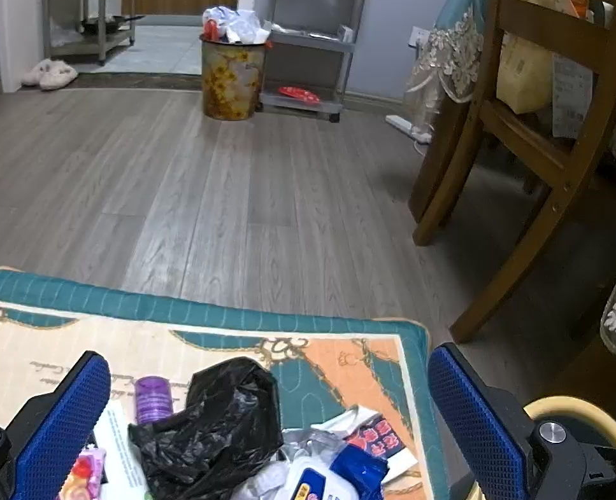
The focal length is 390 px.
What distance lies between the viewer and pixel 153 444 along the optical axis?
241mm

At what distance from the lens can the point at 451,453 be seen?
21.75 inches

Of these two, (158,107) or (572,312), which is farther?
(158,107)

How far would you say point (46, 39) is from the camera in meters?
1.516

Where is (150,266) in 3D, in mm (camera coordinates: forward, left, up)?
(742, 315, -35)

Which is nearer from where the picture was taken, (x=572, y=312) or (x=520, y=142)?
(x=520, y=142)

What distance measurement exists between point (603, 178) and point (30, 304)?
2.677 ft

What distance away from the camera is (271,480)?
0.221m

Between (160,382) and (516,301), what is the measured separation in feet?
2.820

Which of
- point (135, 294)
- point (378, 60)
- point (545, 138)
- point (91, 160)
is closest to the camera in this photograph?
point (135, 294)

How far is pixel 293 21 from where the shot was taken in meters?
1.333

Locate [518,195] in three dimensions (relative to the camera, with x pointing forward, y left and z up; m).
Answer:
(1.330, -0.802, 0.200)

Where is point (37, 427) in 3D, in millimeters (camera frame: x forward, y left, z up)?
(64, 58, -40)

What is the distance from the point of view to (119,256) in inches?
29.27

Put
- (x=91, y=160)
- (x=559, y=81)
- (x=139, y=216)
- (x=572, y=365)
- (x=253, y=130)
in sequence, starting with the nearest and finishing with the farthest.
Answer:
1. (x=572, y=365)
2. (x=559, y=81)
3. (x=139, y=216)
4. (x=91, y=160)
5. (x=253, y=130)

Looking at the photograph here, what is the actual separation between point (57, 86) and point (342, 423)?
1803 millimetres

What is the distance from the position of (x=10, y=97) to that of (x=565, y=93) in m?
1.977

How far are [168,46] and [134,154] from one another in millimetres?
1542

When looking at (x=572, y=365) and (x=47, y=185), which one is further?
(x=47, y=185)

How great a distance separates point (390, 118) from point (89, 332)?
151.8cm

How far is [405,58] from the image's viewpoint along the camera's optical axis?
59.92 inches

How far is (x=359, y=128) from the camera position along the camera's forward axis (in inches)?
58.56

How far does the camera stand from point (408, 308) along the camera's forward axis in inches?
31.22
